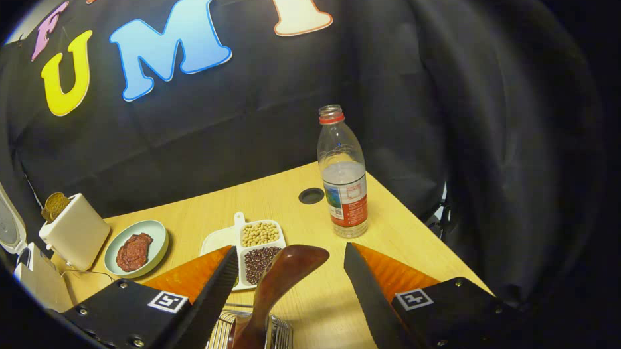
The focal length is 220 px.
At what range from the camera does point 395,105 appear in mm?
512

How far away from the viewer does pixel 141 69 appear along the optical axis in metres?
0.366

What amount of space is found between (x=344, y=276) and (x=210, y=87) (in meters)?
0.534

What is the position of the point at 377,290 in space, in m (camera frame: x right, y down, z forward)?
(0.034, 0.065, 0.086)

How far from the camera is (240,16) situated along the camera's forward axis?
1.240 ft

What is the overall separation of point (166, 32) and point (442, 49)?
27.87 inches

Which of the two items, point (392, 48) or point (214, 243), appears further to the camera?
point (392, 48)

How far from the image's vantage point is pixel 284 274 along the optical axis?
10.8 cm

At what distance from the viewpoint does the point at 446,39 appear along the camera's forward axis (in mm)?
323

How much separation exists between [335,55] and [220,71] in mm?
307

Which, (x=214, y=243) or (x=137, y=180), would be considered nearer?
(x=214, y=243)

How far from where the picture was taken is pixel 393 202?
35.1cm

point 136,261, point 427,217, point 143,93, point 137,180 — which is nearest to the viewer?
point 136,261

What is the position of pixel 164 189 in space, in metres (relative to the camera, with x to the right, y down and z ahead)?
(-0.438, 0.061, 0.534)

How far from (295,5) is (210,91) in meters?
0.355

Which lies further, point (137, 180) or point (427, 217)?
point (427, 217)

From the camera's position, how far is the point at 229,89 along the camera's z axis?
0.464m

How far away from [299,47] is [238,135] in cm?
30.9

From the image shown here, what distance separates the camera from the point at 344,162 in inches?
9.55

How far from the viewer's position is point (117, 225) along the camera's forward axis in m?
0.424

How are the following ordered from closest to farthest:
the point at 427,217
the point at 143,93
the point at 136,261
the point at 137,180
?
the point at 136,261 < the point at 143,93 < the point at 137,180 < the point at 427,217

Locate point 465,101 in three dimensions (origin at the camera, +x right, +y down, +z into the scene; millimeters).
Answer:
(366, -177, 368)

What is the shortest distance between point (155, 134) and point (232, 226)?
1.219ft
